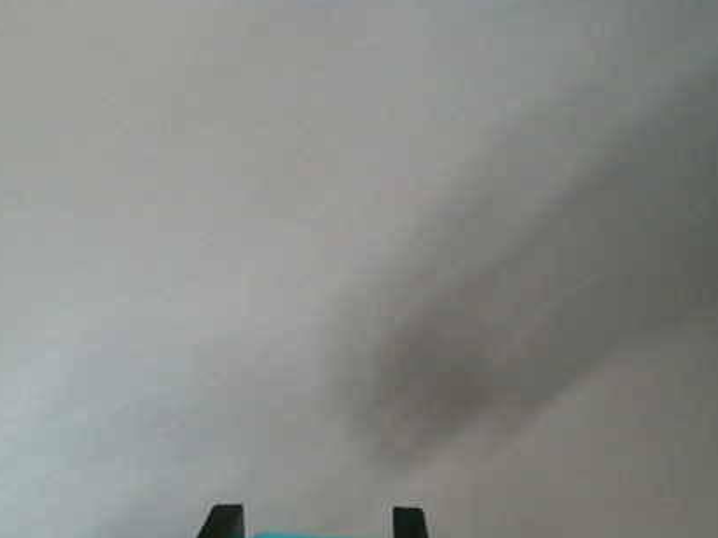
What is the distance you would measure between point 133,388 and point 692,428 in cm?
17.7

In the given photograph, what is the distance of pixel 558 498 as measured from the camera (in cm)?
21.2

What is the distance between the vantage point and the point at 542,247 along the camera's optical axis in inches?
8.00

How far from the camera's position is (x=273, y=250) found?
0.684 feet

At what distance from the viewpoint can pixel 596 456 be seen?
210 millimetres

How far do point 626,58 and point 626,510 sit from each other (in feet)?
0.454

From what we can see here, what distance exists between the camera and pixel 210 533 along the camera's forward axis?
14.1 cm

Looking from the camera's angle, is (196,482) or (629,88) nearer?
(629,88)

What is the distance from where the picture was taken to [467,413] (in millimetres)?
211

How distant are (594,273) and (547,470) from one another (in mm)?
64

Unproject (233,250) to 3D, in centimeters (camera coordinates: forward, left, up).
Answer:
(20.9, 3.9, 0.5)

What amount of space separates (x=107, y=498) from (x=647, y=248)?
19.0 centimetres

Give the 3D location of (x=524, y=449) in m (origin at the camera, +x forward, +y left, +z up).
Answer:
(0.211, -0.053, -0.057)

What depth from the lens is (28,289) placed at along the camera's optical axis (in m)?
0.215

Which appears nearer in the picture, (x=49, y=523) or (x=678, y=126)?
(x=678, y=126)

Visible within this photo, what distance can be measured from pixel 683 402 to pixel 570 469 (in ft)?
0.132

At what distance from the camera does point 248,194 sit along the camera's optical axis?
0.207 metres

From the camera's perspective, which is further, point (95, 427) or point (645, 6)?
point (95, 427)

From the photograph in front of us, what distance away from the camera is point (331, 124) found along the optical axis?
0.666 ft

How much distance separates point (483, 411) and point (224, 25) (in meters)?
0.140

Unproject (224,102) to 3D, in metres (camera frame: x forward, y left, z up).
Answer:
(0.204, 0.040, 0.049)
